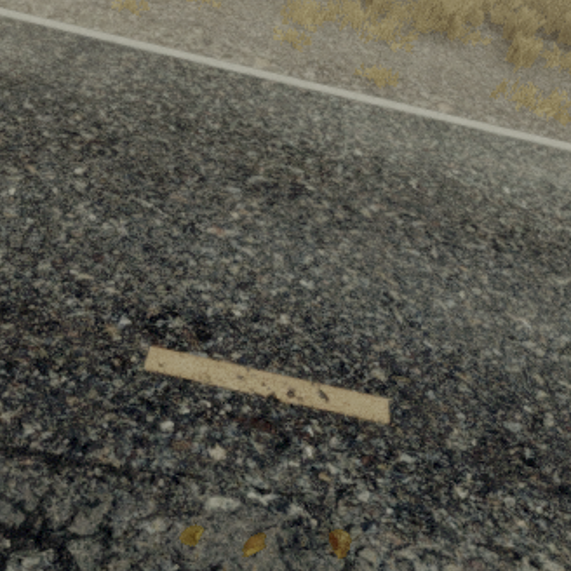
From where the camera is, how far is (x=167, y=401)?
3.08 meters

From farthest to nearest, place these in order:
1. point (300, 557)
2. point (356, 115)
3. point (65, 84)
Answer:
point (356, 115) → point (65, 84) → point (300, 557)

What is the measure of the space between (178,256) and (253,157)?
1.37 m

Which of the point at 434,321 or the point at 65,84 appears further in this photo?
the point at 65,84

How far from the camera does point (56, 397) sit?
2902 mm

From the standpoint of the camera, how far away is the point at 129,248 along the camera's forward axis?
3761 millimetres

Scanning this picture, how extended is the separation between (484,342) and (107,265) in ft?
8.61

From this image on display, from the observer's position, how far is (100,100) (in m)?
4.81

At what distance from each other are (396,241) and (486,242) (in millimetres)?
792

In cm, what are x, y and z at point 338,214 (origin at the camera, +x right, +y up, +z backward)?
(38, 53, -458)

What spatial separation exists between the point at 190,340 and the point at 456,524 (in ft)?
6.01

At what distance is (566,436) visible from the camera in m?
3.71

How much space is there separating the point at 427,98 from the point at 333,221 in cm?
280

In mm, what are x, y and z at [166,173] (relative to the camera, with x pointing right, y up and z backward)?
(-955, 860, -4379)

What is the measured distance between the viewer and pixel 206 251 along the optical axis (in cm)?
393

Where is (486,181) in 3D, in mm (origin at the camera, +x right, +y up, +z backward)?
(1721, 877, -5440)

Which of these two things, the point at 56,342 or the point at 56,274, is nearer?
the point at 56,342

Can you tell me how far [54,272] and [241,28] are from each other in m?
4.33

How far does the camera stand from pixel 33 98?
4.60m

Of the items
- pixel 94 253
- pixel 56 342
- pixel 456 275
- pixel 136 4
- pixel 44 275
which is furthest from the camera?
pixel 136 4

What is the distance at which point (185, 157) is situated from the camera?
4.57m

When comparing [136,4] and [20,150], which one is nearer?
[20,150]

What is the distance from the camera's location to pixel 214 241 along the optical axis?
4020 mm
